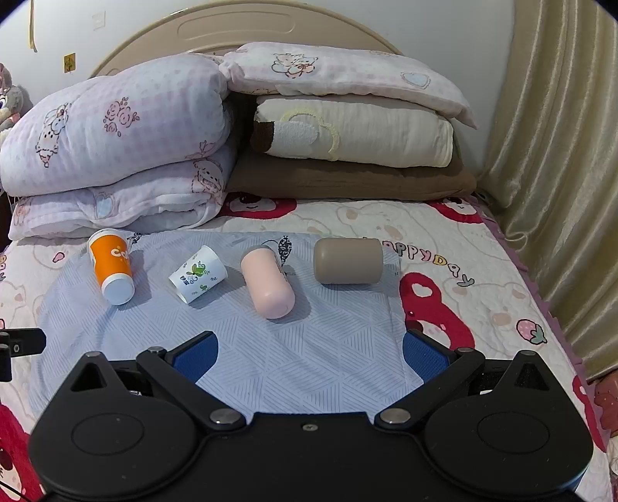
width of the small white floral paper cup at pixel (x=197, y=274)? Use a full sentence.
A grasp on the small white floral paper cup at pixel (x=197, y=274) requires a jaw opening of about 0.059 m.
